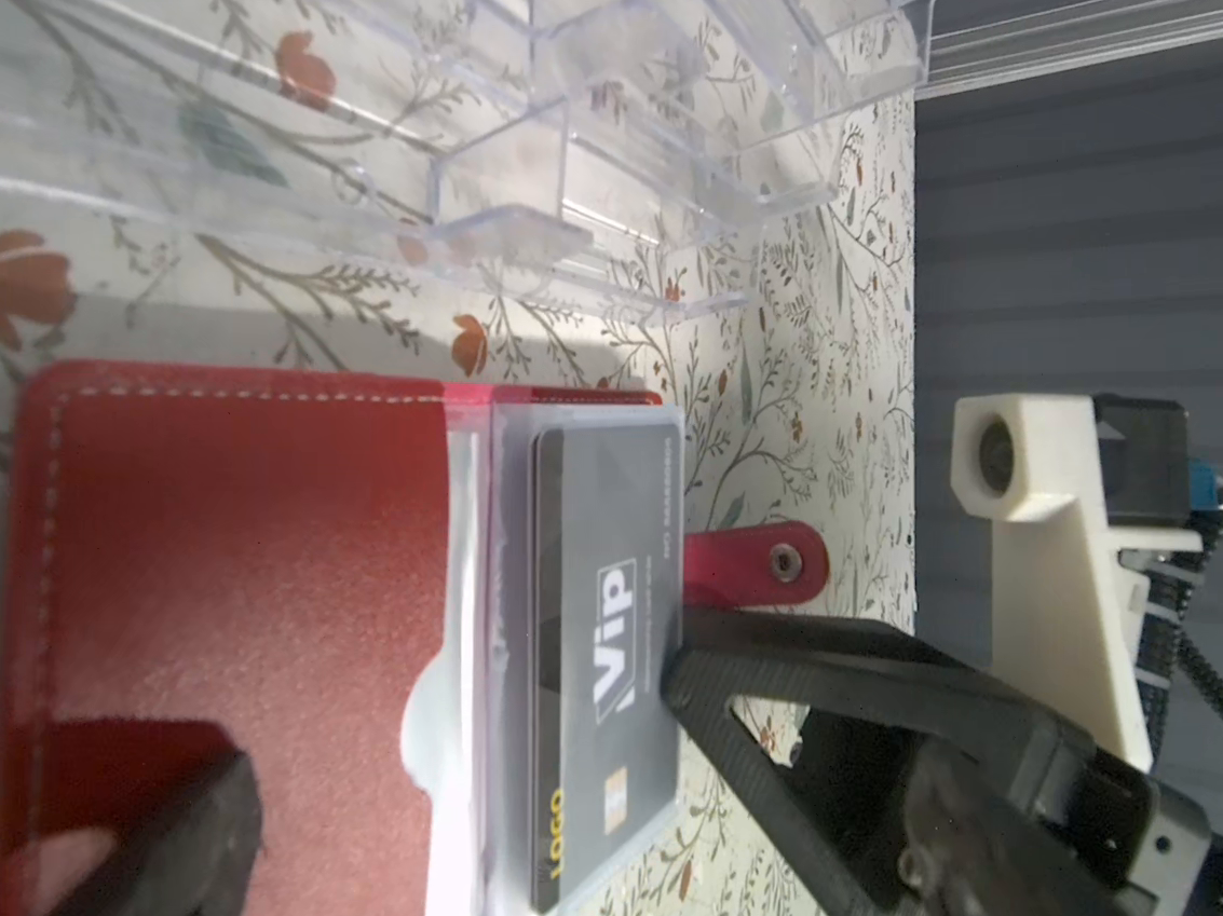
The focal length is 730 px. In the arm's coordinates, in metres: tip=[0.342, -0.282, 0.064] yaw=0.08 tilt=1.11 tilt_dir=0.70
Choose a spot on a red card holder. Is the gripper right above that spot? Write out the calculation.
Red card holder: pixel (229, 505)
Where the gripper would land: (381, 727)
Gap right in the image ≈ -0.026 m
Gap up in the image ≈ 0.035 m
Image right, in the arm's axes = (cos(yaw), sin(yaw)) = (cos(0.08), sin(0.08)) = (0.997, 0.080)
Image up, in the arm's axes = (-sin(yaw), cos(yaw)) = (-0.080, 0.997)
Move = gap right × image right + gap up × image up = -0.026 × (0.997, 0.080) + 0.035 × (-0.080, 0.997) = (-0.029, 0.033) m
New position = tip + move = (0.342, -0.282) + (-0.029, 0.033) = (0.313, -0.249) m
Length of the move = √((-0.029)² + 0.033²) = 0.044 m
Lined up (within 0.02 m)? 0.044 ≥ 0.02, so no
